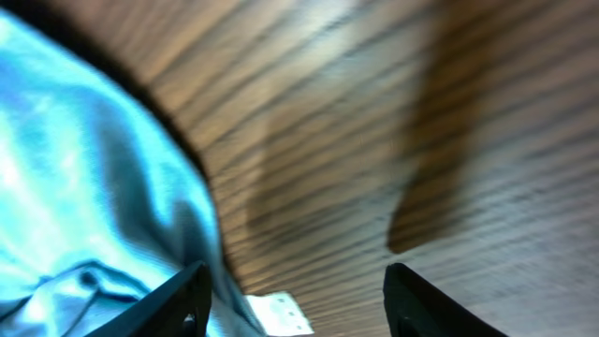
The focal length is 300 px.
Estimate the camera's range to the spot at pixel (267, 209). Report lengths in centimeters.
approx. 11.1 centimeters
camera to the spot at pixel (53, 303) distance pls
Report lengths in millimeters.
approx. 103 millimeters
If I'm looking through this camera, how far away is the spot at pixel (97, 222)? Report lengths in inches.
approx. 3.7 inches
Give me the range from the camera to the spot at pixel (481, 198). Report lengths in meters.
approx. 0.086 meters
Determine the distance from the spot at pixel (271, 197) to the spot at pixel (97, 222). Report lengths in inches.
approx. 2.2 inches
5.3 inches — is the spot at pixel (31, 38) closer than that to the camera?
yes
